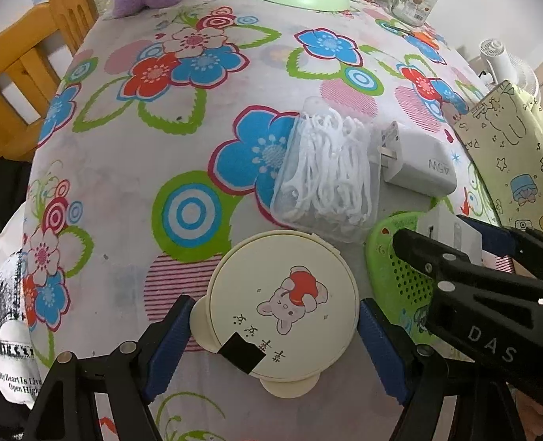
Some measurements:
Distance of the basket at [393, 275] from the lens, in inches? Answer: 5.3 in.
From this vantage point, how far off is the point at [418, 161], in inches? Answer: 5.6 in.
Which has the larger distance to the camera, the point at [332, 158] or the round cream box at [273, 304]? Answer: The point at [332, 158].
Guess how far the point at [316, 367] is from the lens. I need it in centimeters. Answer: 9.7 cm.
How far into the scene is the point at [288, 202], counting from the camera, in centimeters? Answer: 14.0 cm.
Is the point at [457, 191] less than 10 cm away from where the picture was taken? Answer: No.
